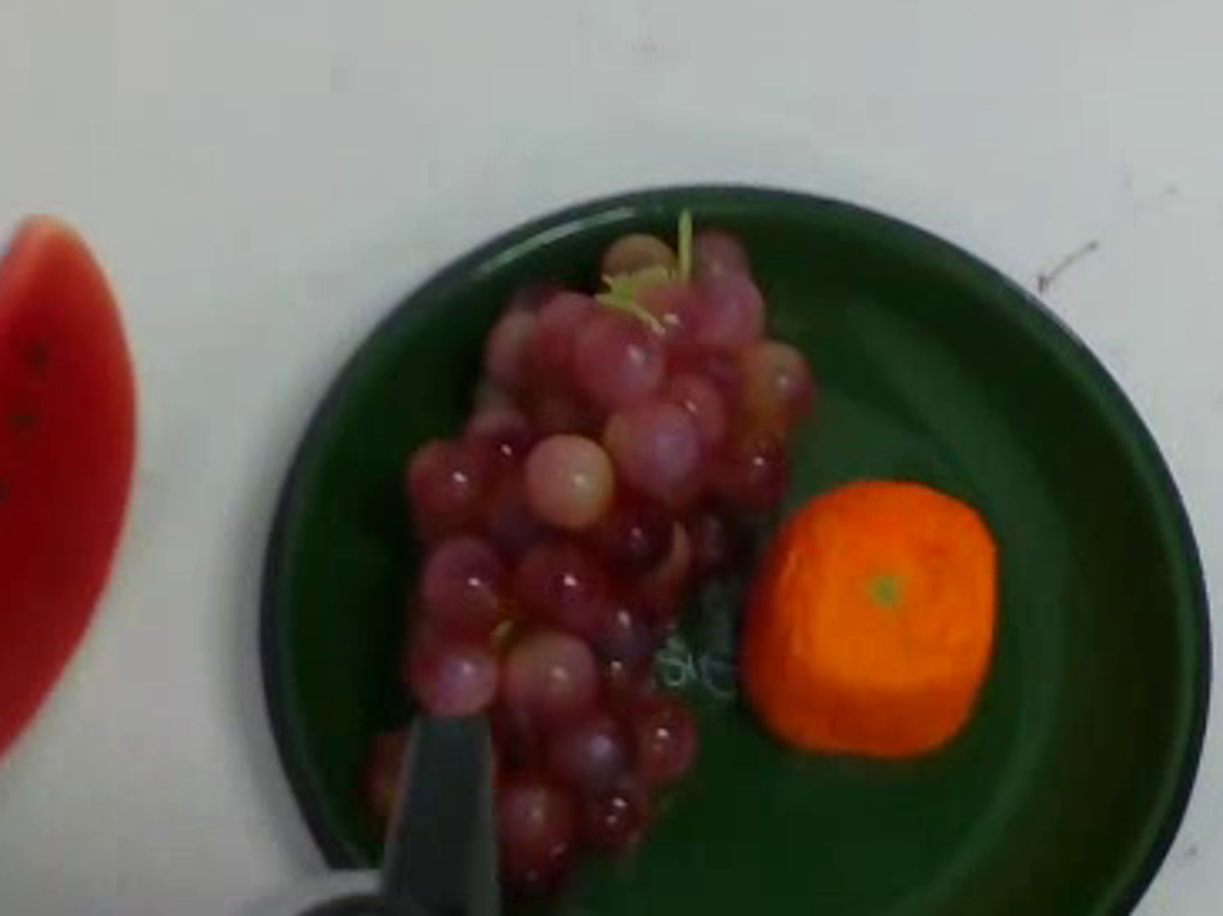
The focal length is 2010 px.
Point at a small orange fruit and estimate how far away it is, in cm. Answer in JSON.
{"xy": [877, 586], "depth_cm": 45.1}
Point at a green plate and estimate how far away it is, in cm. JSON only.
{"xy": [853, 914], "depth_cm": 47.3}
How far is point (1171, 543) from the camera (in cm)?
48.0
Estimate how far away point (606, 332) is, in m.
0.446
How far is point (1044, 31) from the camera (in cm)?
56.5
